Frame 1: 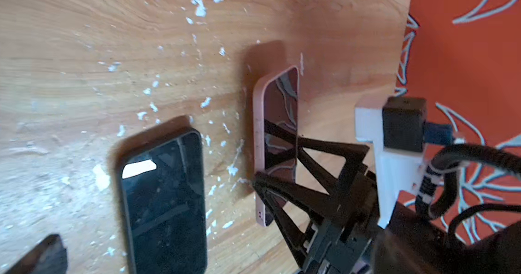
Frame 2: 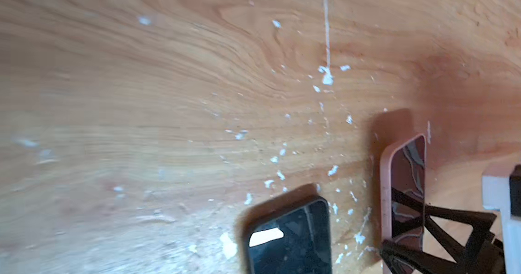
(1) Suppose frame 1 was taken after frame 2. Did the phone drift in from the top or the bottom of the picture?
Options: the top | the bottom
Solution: the bottom
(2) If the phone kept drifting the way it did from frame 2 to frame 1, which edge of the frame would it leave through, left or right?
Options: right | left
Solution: left
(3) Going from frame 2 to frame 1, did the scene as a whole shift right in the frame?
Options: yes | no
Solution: no
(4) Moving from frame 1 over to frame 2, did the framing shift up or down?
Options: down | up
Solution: up
